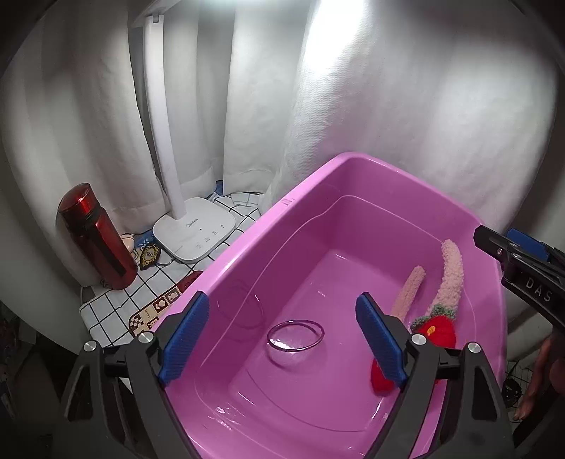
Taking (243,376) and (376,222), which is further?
(376,222)

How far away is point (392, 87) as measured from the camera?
204 millimetres

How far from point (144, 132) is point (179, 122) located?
6.3 centimetres

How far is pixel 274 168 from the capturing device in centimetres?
44.3

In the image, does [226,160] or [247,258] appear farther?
[226,160]

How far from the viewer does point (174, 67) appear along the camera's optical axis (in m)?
0.224

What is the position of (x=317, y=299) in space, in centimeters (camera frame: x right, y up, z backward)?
(5.4, -9.7, -32.1)

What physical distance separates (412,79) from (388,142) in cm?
10.6

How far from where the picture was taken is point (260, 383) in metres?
0.232

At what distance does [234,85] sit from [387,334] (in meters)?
0.366

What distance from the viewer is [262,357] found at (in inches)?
10.09

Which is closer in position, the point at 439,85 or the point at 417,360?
the point at 417,360

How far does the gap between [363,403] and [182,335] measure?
27.6 cm

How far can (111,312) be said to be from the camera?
260mm

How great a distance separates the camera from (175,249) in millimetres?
352

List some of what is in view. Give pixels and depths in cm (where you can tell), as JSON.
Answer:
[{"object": "fuzzy pink headband", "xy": [450, 279], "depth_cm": 17.4}, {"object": "red bottle", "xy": [95, 236], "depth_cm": 21.8}, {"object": "thin clear bangle", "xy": [295, 334]}, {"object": "white desk lamp", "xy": [194, 232], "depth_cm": 37.9}, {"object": "pink plastic tub", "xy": [310, 183], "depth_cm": 21.1}, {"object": "checked cloth", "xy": [116, 303], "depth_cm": 27.4}]

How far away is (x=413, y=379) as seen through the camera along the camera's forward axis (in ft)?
0.162

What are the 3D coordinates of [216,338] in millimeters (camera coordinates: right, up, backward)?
(-53, -83, -157)
